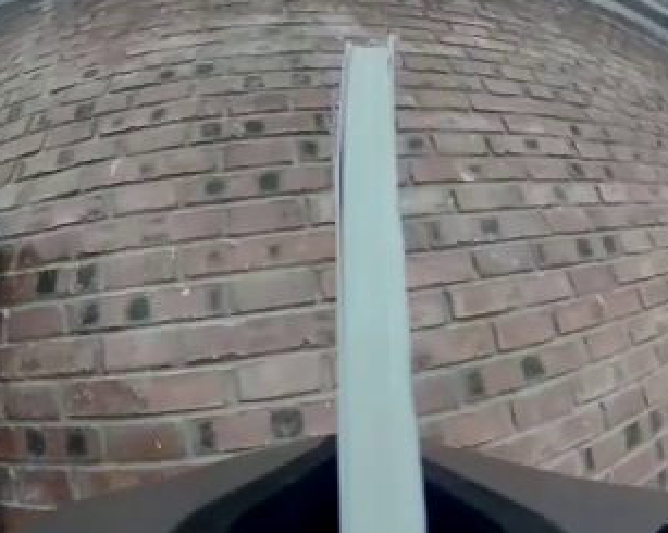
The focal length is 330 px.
(1) camera to the surface at column 625, row 181 distance pls
Measure in millimeters. Roughly is fine.
Solution: Approximately 601 mm.
(2) Tell me the distance from the camera to the surface at column 153, row 44. Measure in millimeters. Roughly is fine.
Solution: I'd say 624 mm.
(3) Answer this for the image: the surface at column 623, row 246 closer to the camera than the surface at column 449, row 390?
Solution: no
(4) If I'm looking through this camera, how far away is the surface at column 421, row 360? Measure in millimeters. Roughly is fine.
Solution: Looks like 430 mm.
(5) distance camera the surface at column 632, row 338
Measure in millimeters. Roughly is fine.
Solution: It's roughly 462 mm from the lens.
(6) The surface at column 586, row 62 — depth? Measure in millimeters. Roughly is fine.
Solution: Around 782 mm.
